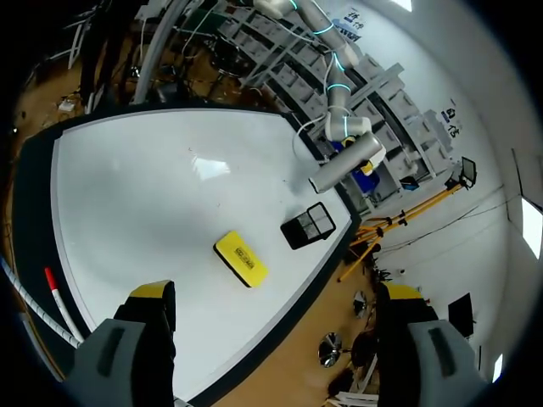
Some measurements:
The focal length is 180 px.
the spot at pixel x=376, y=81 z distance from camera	132.2 centimetres
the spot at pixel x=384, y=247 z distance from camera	229.5 centimetres
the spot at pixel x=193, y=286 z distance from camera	25.6 centimetres
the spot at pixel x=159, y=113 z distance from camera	34.8 centimetres
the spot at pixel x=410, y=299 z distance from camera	6.2 centimetres
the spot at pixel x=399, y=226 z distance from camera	208.6 centimetres
